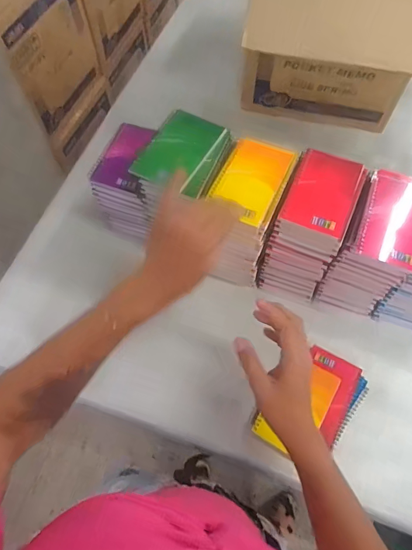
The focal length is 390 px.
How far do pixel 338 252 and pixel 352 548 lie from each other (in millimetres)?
331

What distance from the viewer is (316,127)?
86.0 cm

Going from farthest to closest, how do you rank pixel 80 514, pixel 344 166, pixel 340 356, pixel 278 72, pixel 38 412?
pixel 278 72, pixel 340 356, pixel 344 166, pixel 38 412, pixel 80 514

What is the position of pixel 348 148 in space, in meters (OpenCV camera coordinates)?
(0.313, -0.277, 0.864)

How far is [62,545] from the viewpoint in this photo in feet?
0.834

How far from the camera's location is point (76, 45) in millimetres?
963

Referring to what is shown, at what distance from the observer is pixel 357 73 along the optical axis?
738 millimetres

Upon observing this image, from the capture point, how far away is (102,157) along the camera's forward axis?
2.046 feet

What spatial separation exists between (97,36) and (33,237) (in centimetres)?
62.8

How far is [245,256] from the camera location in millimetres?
646

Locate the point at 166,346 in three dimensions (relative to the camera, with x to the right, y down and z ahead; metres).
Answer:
(-0.064, 0.116, 0.644)

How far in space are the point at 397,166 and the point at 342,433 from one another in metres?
0.566

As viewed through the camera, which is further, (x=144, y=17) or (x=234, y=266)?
(x=144, y=17)

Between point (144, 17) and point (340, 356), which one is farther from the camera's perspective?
point (144, 17)

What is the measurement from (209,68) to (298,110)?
0.263 meters

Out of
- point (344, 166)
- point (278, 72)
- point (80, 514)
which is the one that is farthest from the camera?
point (278, 72)

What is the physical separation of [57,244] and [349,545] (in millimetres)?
642

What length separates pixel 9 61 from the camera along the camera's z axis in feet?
2.531

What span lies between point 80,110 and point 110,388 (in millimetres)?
780

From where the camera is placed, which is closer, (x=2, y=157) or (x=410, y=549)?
(x=2, y=157)

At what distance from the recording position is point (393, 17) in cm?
60.2

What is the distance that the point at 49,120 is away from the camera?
3.104ft

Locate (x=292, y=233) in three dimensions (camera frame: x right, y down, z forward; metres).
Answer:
(0.117, -0.055, 0.530)
